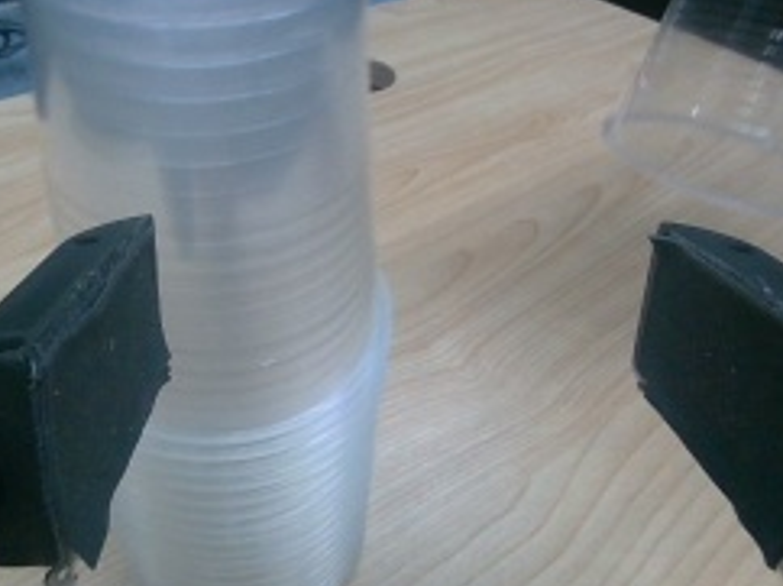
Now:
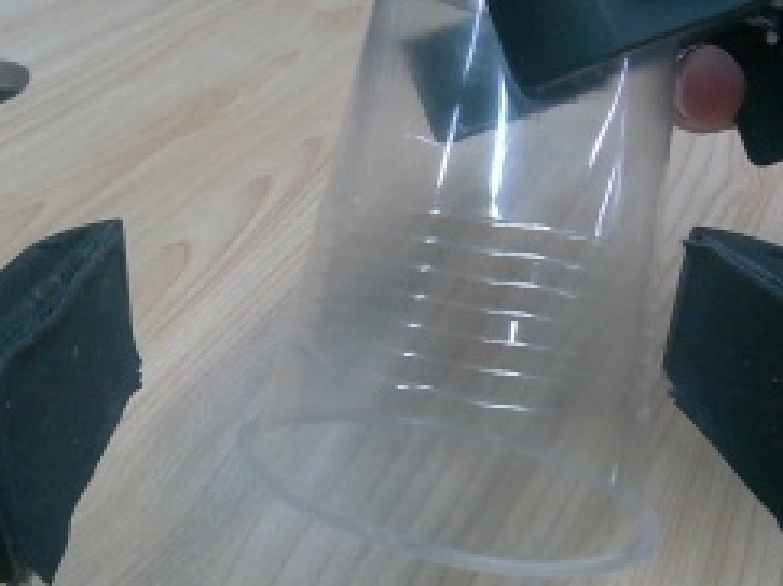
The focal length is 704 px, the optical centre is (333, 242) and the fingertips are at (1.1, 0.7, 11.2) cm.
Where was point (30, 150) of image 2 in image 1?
[402, 130]
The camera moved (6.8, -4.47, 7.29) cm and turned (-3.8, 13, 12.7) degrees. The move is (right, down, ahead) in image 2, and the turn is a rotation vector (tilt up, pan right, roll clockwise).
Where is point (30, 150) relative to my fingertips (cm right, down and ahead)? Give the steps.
In image 1: (402, 130)
Lens distortion: small
Corrected for the turn = (402, 130) rotated by (3.8, -13, -12.7) degrees = (210, 86)
Parallax in x = 210 - 30 = 180 px
Pixels from centre = 210 - 333 = -123 px
Depth = (focal length * move right - pixels from centre * move ahead) / parallax = (704 * 6.8 - (-123) * 7.29) / 180 = (4787.2 - (-896.67)) / 180 = 5683.87 / 180 = 31.6 cm
Right of the camera = (x - centre x) * depth / focal length = (30 - 333) * 31.6 / 704 = -13.6 cm
Down from the camera = (y - centre y) * depth / focal length = (150 - 242) * 31.6 / 704 = -4.1 cm
Offset = (right, down, depth) - fingertips = (-13.6, -4.1, 31.6) - (1.1, 0.7, 11.2) = (-14.7, -4.8, 20.4) cm
Would closing now pinch that exact spot? no
